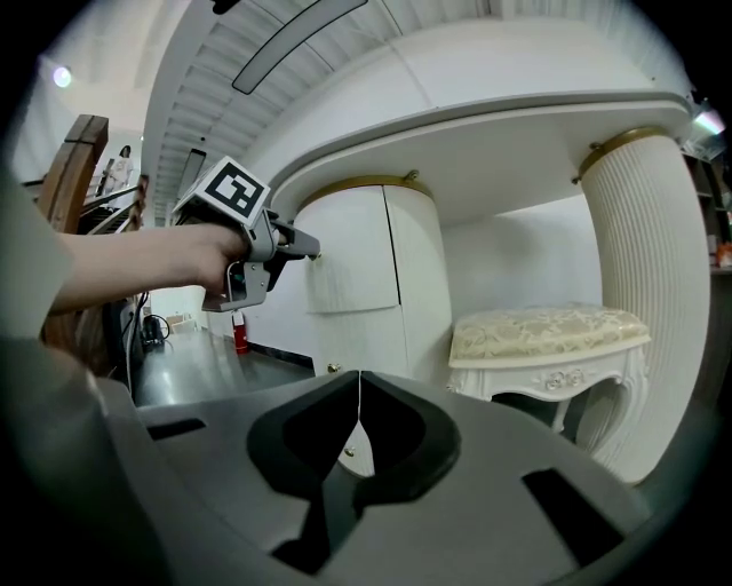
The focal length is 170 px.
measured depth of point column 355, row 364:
30.8 cm
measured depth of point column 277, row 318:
132.4 cm
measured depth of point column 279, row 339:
133.0 cm
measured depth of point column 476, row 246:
60.6 cm
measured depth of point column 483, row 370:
20.7 cm
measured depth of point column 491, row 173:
28.4 cm
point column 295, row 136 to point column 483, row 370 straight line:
193.4 cm
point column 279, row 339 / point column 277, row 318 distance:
17.7 cm
